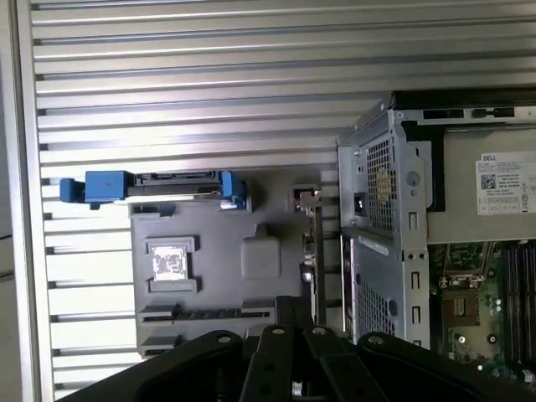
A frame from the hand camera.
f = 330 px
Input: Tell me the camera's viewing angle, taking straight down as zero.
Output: 1°
